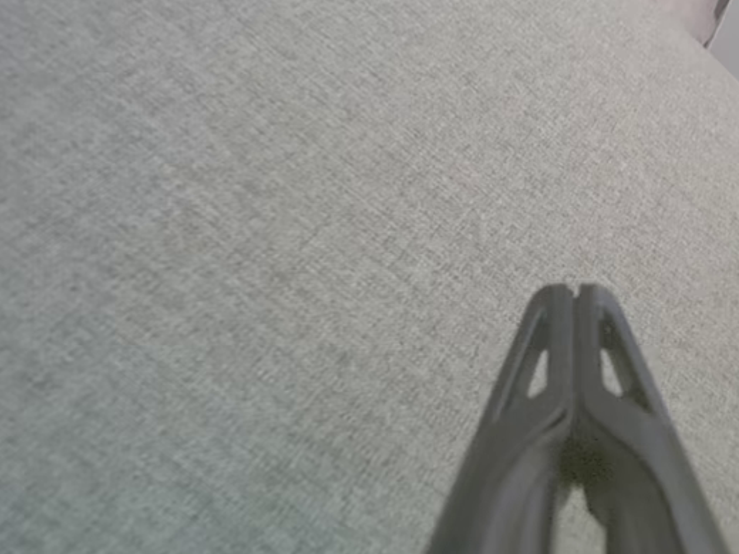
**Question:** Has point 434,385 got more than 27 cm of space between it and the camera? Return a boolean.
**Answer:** false

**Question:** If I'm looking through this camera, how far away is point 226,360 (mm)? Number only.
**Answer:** 145

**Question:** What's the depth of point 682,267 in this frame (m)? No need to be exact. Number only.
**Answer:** 0.21

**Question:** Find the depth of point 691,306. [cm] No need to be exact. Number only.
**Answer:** 20

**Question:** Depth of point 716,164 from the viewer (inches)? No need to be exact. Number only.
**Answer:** 10

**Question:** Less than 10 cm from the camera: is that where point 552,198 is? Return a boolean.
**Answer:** false

